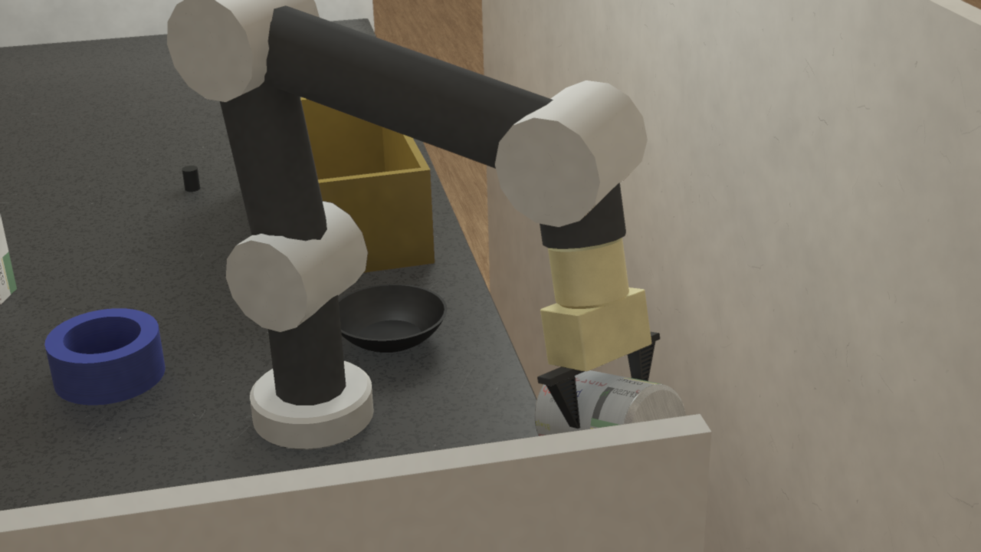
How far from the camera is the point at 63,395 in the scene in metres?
1.244

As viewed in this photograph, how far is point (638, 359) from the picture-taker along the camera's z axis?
3.426 ft

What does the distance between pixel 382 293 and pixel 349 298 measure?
0.038 meters

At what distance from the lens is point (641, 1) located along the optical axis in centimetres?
150.8

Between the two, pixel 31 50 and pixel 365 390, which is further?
pixel 31 50

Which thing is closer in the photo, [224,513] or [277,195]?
[224,513]

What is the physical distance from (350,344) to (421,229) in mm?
202

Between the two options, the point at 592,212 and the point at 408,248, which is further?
the point at 408,248

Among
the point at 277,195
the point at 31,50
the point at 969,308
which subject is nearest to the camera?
the point at 969,308

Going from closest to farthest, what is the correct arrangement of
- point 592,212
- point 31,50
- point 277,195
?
1. point 592,212
2. point 277,195
3. point 31,50

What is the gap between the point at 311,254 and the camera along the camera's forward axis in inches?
42.82

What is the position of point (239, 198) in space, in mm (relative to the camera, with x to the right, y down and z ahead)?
(-336, -103, 1681)

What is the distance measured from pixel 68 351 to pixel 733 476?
71.2 centimetres

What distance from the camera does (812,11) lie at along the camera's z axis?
106.0 centimetres

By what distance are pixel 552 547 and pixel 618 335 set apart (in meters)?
0.264

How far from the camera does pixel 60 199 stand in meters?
1.694

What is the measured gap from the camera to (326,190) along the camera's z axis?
1.420m

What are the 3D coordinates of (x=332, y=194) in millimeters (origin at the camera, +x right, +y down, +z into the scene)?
(-179, -92, 1424)

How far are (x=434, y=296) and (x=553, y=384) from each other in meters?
0.392

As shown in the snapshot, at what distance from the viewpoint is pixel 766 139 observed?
118.6 centimetres

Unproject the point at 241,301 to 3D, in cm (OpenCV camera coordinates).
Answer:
(-22.1, 2.3, 111.7)

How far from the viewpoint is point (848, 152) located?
1024 mm

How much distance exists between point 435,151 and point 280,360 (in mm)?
2966
